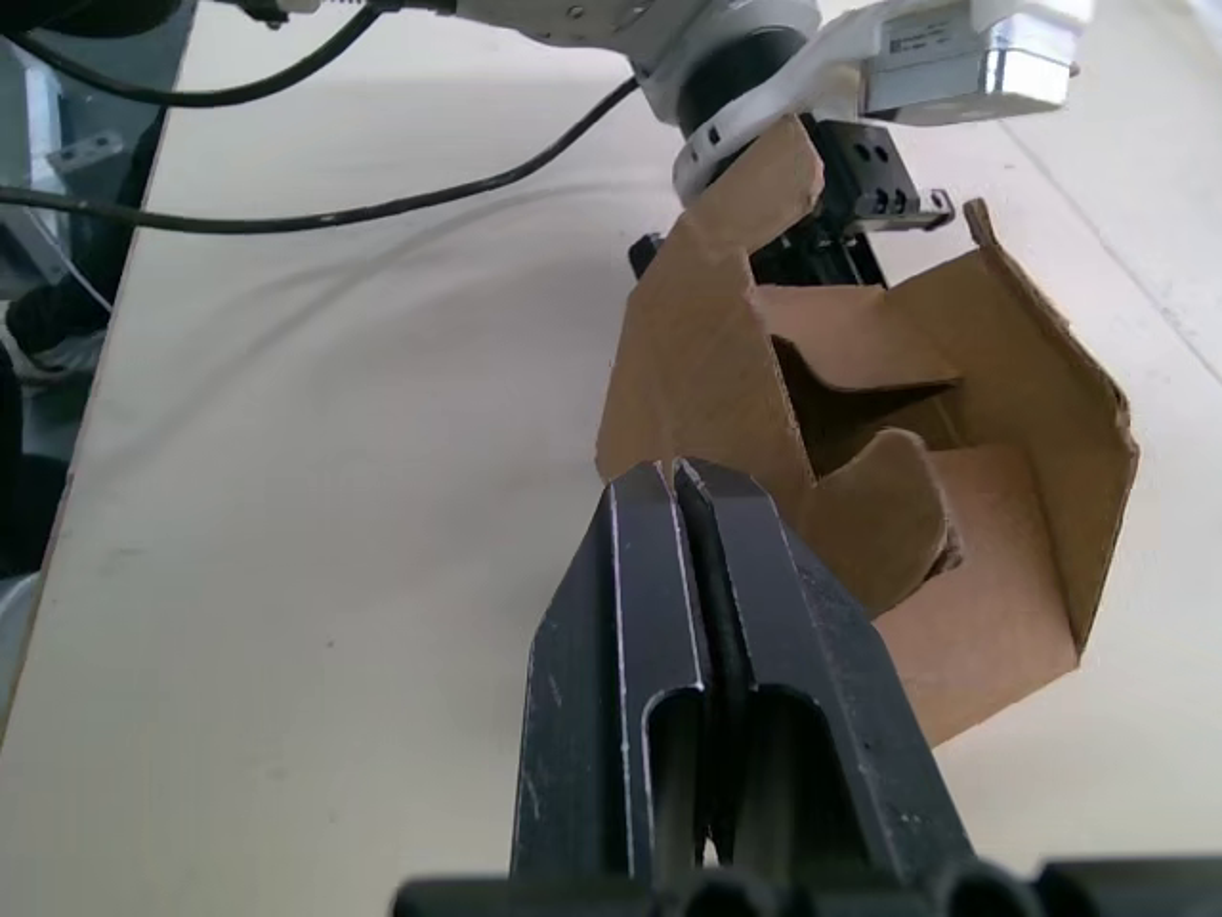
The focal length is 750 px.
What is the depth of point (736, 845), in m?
0.07
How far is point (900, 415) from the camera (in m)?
0.15
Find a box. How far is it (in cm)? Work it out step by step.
Location: (995, 438)
Endpoints: (668, 239), (1101, 591)
Size in pixels = √((1101 - 668)² + (591 - 239)²) = 558 px
Real size ≈ 9.8 cm
Distance = focal length × real size / size in pixels = 750 × 9.8 / 558 = 13.2 cm
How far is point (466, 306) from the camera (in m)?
0.27
